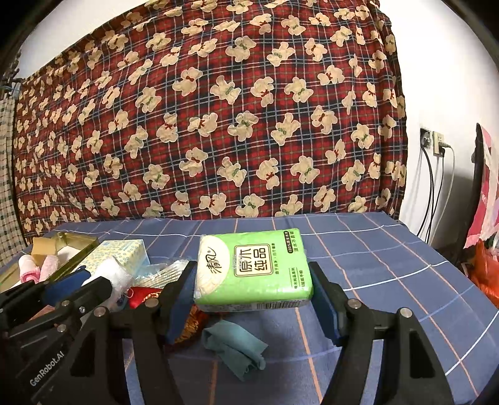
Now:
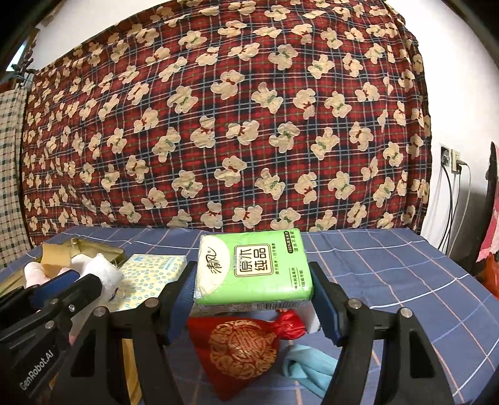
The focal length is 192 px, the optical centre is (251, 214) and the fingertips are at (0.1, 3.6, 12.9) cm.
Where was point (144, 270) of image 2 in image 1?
[107, 252]
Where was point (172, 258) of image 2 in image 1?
[131, 241]
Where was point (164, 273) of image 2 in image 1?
[121, 253]
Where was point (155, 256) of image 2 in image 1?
[119, 241]
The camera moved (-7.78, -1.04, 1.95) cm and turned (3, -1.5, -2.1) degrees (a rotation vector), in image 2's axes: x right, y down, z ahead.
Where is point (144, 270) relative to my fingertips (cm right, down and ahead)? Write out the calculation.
Match in image 1: (107, 252)
Lens distortion: too large to triangulate
Depth ≈ 21.0 cm
Right of the camera ≈ -13.7 cm
Down from the camera ≈ 7.1 cm
Offset = (right, down, depth) − fingertips = (-13.7, 7.1, 21.0) − (0.1, 3.6, 12.9) = (-13.8, 3.5, 8.1) cm
Would closing now pinch that exact spot? no
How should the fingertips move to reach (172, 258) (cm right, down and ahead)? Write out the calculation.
Match in image 1: (131, 241)
Lens distortion: too large to triangulate
Depth ≈ 24.6 cm
Right of the camera ≈ -11.0 cm
Down from the camera ≈ 6.1 cm
Offset = (right, down, depth) − fingertips = (-11.0, 6.1, 24.6) − (0.1, 3.6, 12.9) = (-11.1, 2.5, 11.7) cm
Would closing now pinch that exact spot? no
